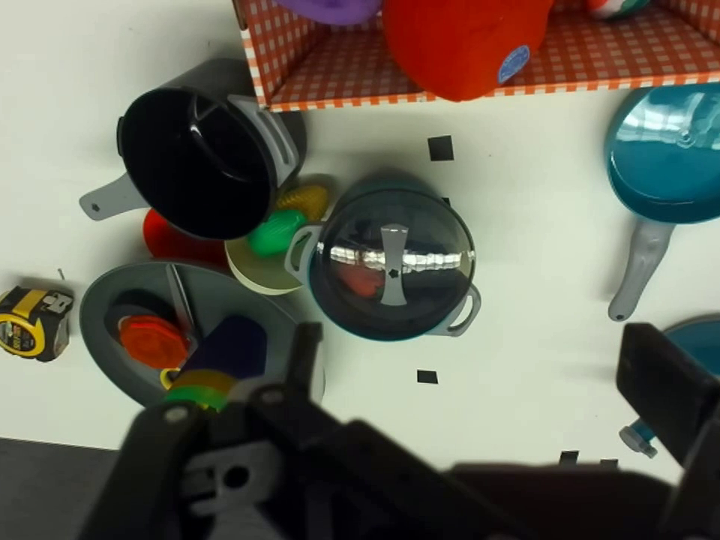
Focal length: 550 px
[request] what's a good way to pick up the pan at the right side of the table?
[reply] grip it by its grey handle and keep it level as you lift.
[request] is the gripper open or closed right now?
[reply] it looks open
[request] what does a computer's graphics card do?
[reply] it handles the calculations needed to draw images and video on the screen.
[request] Please give distance of pixel (531, 208) from the spot at (359, 299).
[reply] 16.1 centimeters
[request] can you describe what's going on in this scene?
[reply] a gripper is over a white table covered with toy-like cookware, including a dark pot, a covered pot and some teal pieces. there's a grey dish holding colourful items at the lower left, with a tape measure beside it. a box with a red and white checked lining sits along the top with some bright objects inside.
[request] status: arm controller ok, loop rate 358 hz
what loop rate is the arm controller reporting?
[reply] 358 hz
[request] Quick one: depth of pixel (60, 285)?
[reply] Somewhere near 57.8 centimeters.
[request] From the camera, how far is pixel (31, 403)?
[reply] 70.6 centimeters or so.
[request] Give the depth of the spot at (359, 299) relative to the camera.
[reply] The camera is 41.8 centimeters from the spot at (359, 299).
